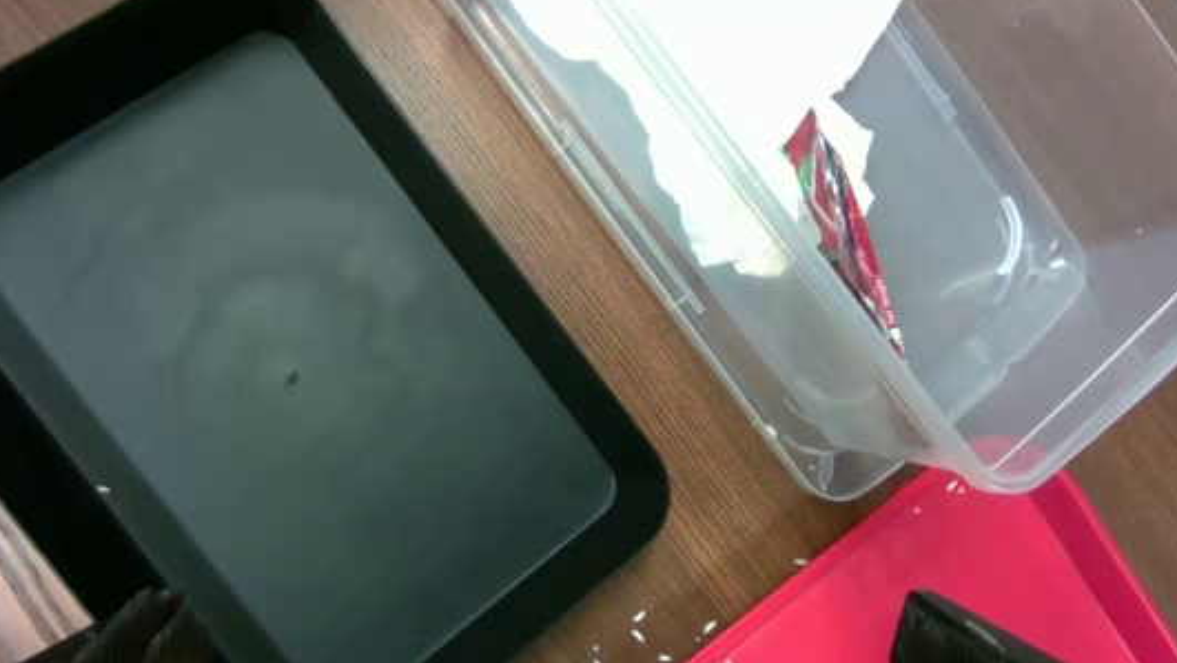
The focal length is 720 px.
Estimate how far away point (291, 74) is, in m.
0.301
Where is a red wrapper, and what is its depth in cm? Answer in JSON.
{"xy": [827, 191], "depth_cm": 28.2}
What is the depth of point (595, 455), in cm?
31.0
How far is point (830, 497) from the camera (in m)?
0.327
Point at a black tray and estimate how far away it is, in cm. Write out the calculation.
Pixel: (247, 369)
Edge pixels: (26, 526), (460, 199)
Span in pixels = √((460 − 26)² + (526 − 199)²) = 543 px
Real span ≈ 20.2 cm
Depth = focal length × real span ÷ span in pixels = 720 × 20.2 ÷ 543 = 26.8 cm
